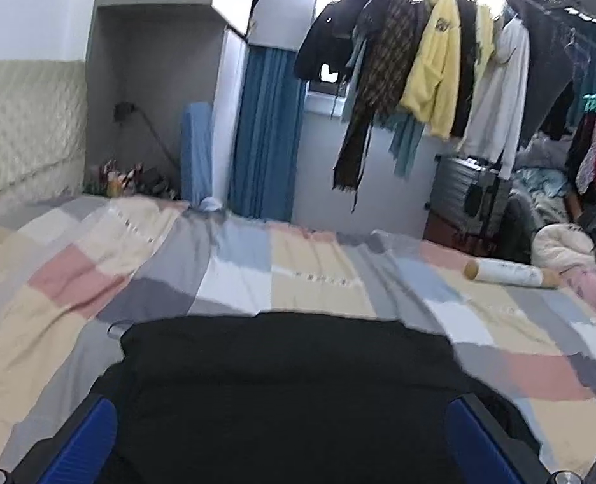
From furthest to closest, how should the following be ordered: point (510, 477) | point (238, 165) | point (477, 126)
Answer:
point (238, 165) > point (477, 126) > point (510, 477)

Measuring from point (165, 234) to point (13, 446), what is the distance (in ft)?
2.448

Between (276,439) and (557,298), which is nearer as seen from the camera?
(276,439)

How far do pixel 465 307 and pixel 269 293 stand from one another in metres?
0.509

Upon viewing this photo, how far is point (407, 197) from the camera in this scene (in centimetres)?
269.4

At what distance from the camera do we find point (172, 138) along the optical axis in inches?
64.76

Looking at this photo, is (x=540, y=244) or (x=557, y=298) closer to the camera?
(x=557, y=298)

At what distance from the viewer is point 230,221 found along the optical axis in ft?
3.973

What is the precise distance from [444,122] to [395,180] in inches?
45.90

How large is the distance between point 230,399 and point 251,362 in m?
0.059

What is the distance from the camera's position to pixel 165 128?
64.28 inches

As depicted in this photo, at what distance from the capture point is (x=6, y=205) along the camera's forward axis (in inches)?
33.53

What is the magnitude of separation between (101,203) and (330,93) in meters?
1.782

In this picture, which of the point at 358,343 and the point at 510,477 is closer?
the point at 510,477

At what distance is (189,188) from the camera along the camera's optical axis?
1387mm

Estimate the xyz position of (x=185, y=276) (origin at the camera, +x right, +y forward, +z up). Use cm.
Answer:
(-25.4, 85.9, -7.5)

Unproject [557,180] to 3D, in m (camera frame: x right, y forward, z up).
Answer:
(1.594, 2.012, 0.421)

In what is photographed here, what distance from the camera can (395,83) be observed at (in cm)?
145.9

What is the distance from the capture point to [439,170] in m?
2.534

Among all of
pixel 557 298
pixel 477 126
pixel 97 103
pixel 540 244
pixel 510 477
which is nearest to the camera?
pixel 510 477

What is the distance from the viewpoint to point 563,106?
1.947 metres

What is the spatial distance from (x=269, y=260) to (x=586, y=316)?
1062mm

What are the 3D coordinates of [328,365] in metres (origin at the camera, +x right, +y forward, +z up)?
(0.035, 0.423, -0.138)
